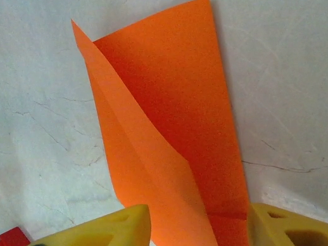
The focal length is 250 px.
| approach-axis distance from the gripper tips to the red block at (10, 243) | 117 millimetres |
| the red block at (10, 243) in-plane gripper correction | 204 millimetres to the left; 165 millimetres down |
